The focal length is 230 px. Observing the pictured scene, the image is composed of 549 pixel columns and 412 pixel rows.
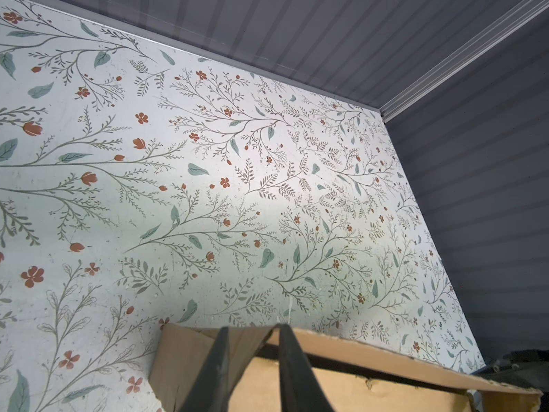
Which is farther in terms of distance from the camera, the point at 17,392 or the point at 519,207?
the point at 519,207

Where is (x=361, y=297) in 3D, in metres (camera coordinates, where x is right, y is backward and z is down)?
(0.159, -0.444, 0.158)

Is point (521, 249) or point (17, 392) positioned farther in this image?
point (521, 249)

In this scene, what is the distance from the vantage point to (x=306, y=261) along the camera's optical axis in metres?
0.396

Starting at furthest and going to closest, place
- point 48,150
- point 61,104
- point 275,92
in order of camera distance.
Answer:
point 275,92 → point 61,104 → point 48,150

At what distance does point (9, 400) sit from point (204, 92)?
0.409 meters

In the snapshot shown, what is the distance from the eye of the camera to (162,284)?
0.844ft

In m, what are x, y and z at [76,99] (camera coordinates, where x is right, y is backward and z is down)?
(-0.247, -0.267, -0.124)

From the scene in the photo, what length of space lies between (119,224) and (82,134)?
113 mm

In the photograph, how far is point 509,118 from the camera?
62.4cm

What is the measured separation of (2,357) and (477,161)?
942 millimetres

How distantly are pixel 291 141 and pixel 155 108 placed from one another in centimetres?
25.8

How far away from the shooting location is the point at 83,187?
242 mm

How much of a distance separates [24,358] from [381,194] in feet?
2.188

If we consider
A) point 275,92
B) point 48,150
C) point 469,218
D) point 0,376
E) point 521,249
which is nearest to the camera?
point 0,376

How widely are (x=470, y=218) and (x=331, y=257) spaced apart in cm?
50.2

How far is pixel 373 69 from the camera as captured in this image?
2.153ft

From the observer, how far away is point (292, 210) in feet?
1.369

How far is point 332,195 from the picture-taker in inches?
19.62

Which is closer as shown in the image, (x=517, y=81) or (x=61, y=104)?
(x=61, y=104)

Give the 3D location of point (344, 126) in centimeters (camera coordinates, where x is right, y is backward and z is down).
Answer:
(18.0, -62.5, -19.3)

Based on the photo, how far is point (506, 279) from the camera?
0.632 m

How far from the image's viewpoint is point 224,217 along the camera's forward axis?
1.096ft
